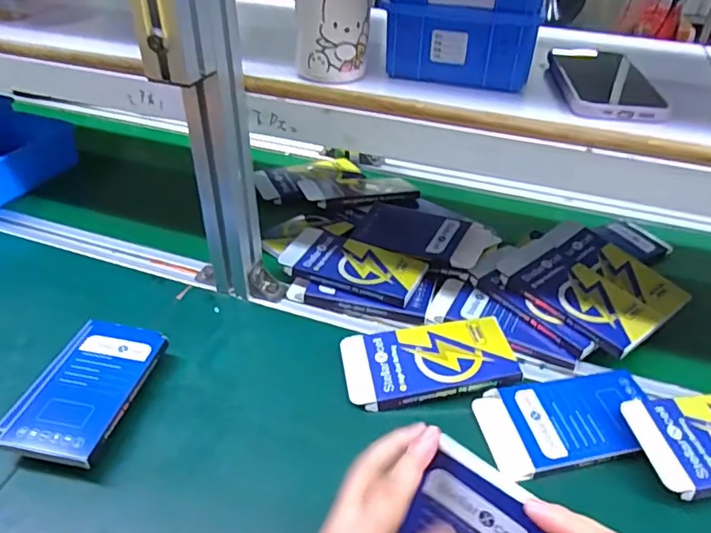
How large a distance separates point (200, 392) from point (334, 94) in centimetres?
29.3

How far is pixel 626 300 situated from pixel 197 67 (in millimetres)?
458

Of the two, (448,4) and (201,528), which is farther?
(448,4)

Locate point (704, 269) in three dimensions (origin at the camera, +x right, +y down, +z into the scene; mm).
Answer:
(476, 5, 744)

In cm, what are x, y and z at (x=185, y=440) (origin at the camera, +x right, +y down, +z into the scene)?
(-14.2, 14.6, 45.6)

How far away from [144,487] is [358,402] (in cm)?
18.4

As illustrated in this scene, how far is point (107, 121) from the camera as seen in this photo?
3.209 feet

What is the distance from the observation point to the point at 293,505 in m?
0.425

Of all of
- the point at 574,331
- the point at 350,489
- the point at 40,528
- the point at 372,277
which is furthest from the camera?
the point at 372,277

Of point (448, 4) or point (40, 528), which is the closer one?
point (40, 528)

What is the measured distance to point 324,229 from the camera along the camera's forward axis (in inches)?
26.66

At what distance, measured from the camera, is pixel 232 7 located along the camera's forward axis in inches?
17.64

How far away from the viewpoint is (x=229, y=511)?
1.369 ft

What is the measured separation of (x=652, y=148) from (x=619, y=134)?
26 mm

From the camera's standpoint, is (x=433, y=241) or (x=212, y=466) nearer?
(x=212, y=466)

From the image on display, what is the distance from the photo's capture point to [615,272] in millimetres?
590

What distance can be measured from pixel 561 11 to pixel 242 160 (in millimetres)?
834

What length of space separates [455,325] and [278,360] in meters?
0.177

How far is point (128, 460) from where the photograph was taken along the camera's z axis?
445mm

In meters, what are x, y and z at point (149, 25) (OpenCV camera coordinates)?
(-0.150, -0.175, 0.398)

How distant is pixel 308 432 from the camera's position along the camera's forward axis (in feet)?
1.533

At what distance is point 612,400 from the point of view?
477mm

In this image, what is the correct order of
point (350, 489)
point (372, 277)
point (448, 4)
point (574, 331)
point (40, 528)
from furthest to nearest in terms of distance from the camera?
point (372, 277) → point (574, 331) → point (448, 4) → point (40, 528) → point (350, 489)
